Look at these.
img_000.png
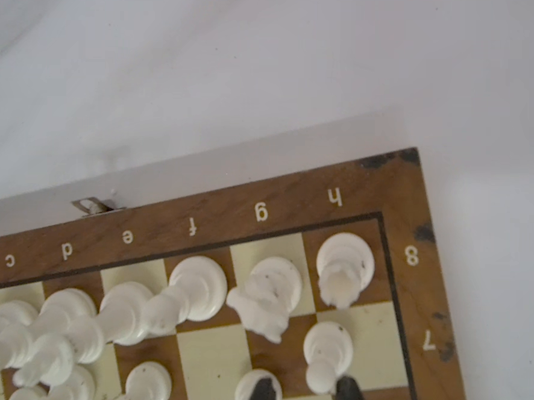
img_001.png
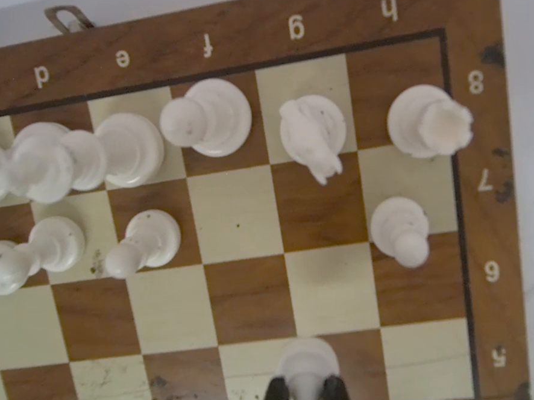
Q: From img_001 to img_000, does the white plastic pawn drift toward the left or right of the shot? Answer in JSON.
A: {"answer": "right"}
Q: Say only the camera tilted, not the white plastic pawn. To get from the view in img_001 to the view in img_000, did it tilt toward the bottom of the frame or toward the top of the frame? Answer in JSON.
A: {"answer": "toward the top of the frame"}
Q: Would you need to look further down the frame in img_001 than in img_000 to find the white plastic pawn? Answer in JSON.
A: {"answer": "no"}
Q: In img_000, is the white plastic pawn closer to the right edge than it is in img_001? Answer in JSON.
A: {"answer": "yes"}
